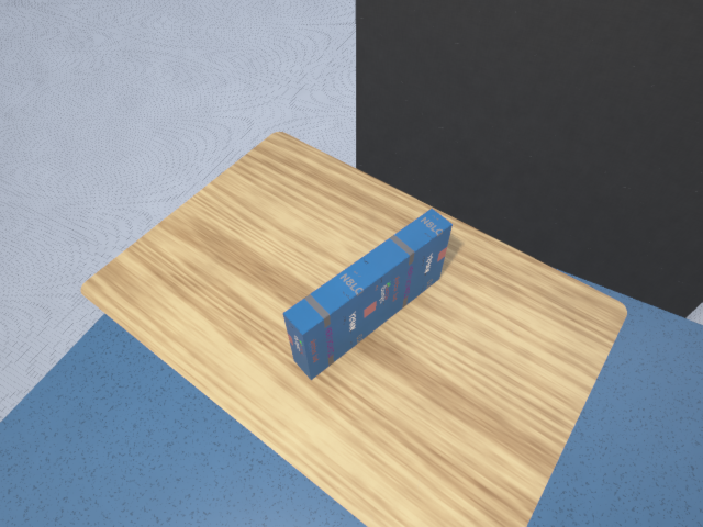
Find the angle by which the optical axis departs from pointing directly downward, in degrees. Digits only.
36
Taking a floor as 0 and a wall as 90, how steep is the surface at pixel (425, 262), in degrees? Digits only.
90
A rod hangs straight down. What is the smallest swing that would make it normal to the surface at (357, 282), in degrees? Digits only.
0
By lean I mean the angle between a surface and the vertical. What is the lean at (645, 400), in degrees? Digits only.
90
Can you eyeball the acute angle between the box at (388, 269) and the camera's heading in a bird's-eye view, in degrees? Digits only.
50
